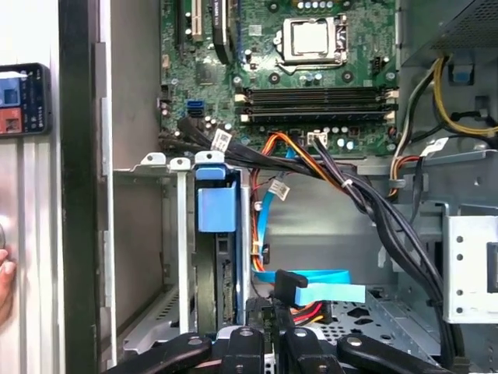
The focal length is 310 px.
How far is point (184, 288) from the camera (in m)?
0.19
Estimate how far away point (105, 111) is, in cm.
17.5
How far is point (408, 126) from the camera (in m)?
0.31
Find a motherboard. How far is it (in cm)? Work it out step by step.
Pixel: (253, 68)
Edge pixels: (162, 78), (397, 78)
Apparent span = 397 - 162 = 235 px
True span ~ 24.4 cm
Depth = focal length * true span / apparent span = 310 * 24.4 / 235 = 32.2 cm
